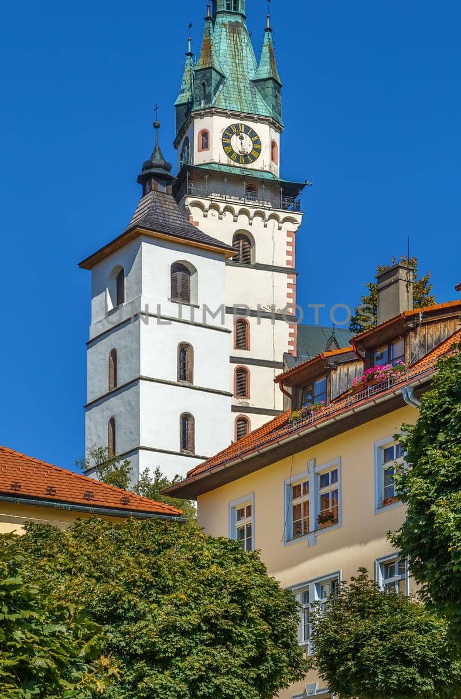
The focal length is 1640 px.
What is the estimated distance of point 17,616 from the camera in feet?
62.9

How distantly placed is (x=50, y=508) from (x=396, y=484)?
13215 mm

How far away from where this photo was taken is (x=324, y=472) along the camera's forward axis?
134 ft

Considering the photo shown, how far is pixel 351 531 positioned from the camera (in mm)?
39193

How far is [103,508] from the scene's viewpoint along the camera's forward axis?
36855 mm

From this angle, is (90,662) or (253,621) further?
(253,621)

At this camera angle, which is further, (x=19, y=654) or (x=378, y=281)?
(x=378, y=281)

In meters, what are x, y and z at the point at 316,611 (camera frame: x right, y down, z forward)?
(1.76, 5.35, 33.59)

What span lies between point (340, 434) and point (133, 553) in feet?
36.5

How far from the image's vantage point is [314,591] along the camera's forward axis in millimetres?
40046

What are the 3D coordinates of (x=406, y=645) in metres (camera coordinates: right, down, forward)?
(3.19, 5.37, 29.89)

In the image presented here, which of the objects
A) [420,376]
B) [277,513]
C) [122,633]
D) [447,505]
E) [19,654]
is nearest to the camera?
[19,654]

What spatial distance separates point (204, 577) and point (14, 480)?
26.7 ft

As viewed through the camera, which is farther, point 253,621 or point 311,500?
point 311,500

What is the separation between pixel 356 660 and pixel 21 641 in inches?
503

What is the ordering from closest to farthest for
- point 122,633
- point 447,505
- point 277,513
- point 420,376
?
1. point 447,505
2. point 122,633
3. point 420,376
4. point 277,513

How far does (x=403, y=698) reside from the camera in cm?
2999

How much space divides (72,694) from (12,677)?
798mm

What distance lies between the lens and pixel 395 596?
31574mm

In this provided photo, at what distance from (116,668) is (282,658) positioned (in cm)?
855

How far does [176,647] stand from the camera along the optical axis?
2840 cm

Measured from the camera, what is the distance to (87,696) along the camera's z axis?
19.4 meters

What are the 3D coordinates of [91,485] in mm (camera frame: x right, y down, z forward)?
(-3237, 3175, 38348)
